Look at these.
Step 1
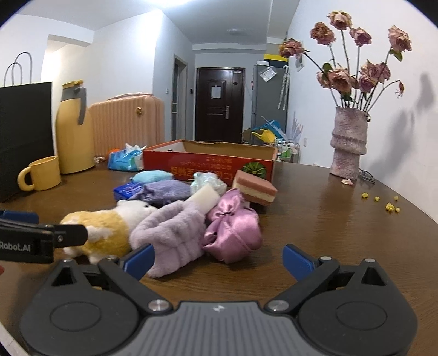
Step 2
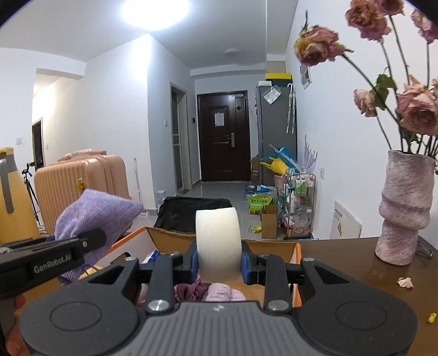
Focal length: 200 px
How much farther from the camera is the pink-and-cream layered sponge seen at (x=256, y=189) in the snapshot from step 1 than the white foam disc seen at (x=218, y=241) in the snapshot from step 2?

20.3 cm

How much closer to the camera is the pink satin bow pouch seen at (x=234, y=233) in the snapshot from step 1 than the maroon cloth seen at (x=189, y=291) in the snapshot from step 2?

4.6 cm

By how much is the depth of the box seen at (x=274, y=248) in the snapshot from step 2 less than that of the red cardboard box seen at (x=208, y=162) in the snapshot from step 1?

9.7 cm

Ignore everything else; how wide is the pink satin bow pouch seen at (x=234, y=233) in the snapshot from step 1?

7.4 cm

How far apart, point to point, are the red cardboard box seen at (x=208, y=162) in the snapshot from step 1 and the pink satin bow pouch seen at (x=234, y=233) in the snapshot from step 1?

26.2 cm

